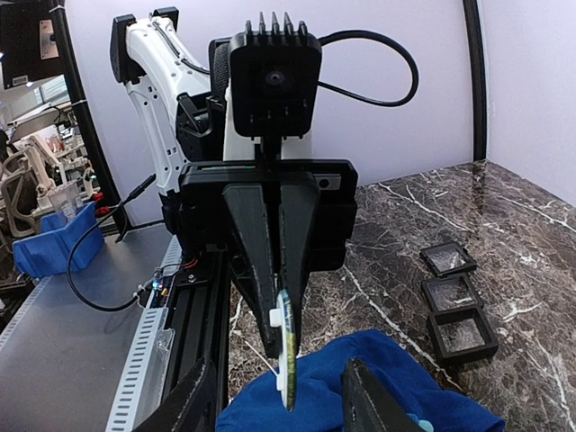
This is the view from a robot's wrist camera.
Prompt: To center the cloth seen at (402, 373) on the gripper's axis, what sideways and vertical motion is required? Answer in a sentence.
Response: The gripper is lined up with the cloth once it moves 110 mm right and 144 mm down.

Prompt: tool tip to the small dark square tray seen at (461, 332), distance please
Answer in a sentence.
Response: The small dark square tray seen at (461, 332) is located 312 mm from the end effector's fingertips.

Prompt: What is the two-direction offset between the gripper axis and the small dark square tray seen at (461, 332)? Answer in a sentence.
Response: To line the gripper up with the small dark square tray seen at (461, 332) in its own frame, it should move 214 mm right and 168 mm down.

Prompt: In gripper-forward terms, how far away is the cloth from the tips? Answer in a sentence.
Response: The axial distance from the jaws to the cloth is 93 mm.

